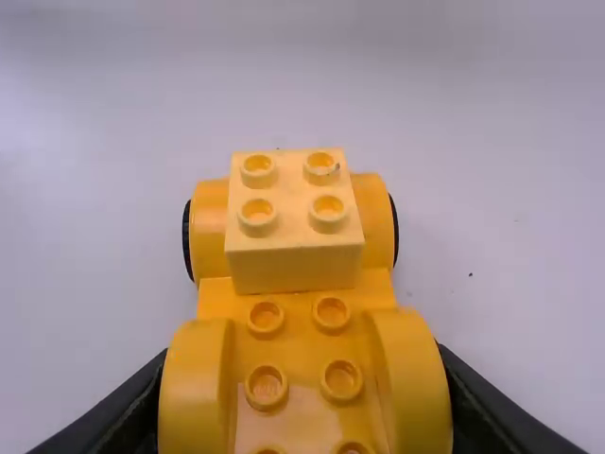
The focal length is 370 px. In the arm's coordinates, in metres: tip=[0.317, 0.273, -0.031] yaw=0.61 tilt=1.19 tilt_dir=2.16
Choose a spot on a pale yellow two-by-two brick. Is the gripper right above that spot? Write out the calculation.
Pale yellow two-by-two brick: pixel (295, 237)
Spot straight below the gripper: (306, 367)
Error right in the image: about -0.003 m
Error up in the image: about 0.017 m
Image right, in the arm's axes = (cos(yaw), sin(yaw)) = (cos(0.61), sin(0.61)) = (0.820, 0.573)
Image up, in the arm's axes = (-sin(yaw), cos(yaw)) = (-0.573, 0.820)
Move = error right * image right + error up * image up = -0.003 * (0.820, 0.573) + 0.017 * (-0.573, 0.820) = (-0.012, 0.012) m
New position = tip + move = (0.317, 0.273) + (-0.012, 0.012) = (0.305, 0.285) m
Distance to move = sqrt((-0.012)^2 + 0.012^2) = 0.017 m
Lined up (within 0.02 m)? 0.017 < 0.02, so yes
